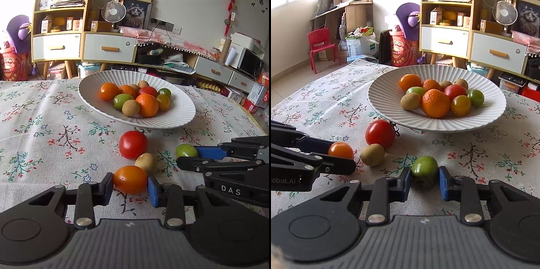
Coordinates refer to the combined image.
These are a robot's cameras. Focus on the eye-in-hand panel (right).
**Question:** How wide must the gripper open to fit around the brown fruit at <372, 155>?
A: 27 millimetres B: 54 millimetres C: 13 millimetres
**Answer:** A

**Question:** Need depth of the brown fruit at <372, 155> from the camera.
A: 75 millimetres B: 164 millimetres C: 16 millimetres D: 34 millimetres
**Answer:** B

**Question:** What is the distance between the camera and the plate at <491, 115>?
A: 192 millimetres B: 99 millimetres C: 26 millimetres D: 51 millimetres
**Answer:** A

